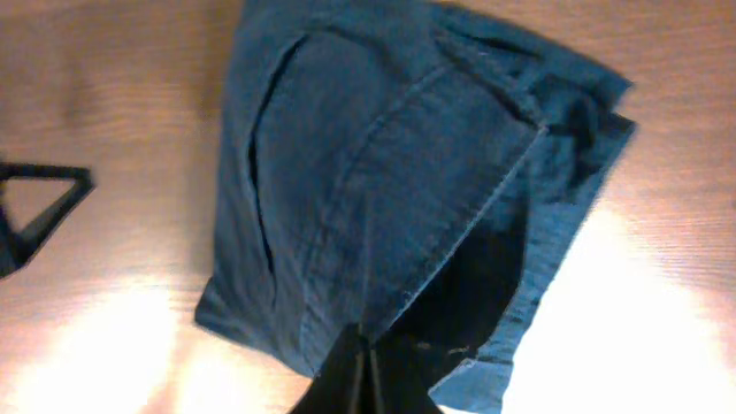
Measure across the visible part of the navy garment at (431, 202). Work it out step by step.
True size ≈ 29.0 cm
Edge pixels: (221, 156), (573, 233)
Apparent size = √((573 - 221)² + (233 - 156)²) = 360 px
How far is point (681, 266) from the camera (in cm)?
29.0
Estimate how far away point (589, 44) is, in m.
0.260
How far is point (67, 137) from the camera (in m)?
0.324
